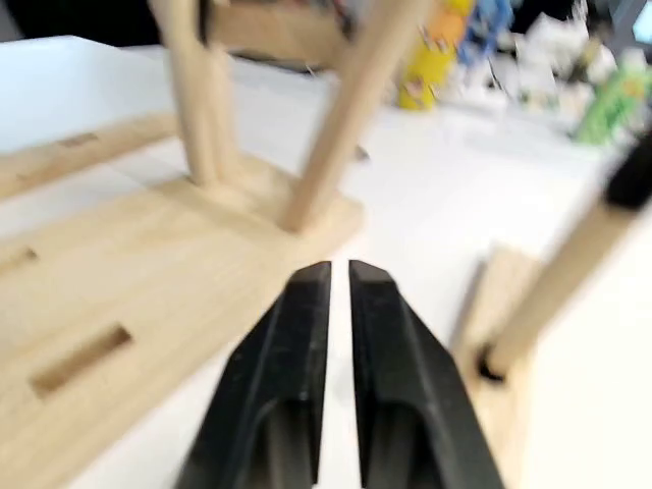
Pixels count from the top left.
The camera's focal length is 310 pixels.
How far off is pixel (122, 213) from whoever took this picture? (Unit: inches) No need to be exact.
8

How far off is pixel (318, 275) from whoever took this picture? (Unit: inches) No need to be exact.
3

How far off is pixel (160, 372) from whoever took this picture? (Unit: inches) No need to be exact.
5

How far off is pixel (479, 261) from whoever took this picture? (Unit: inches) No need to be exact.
9

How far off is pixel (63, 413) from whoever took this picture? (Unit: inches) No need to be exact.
4

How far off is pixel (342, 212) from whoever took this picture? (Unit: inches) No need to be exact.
9

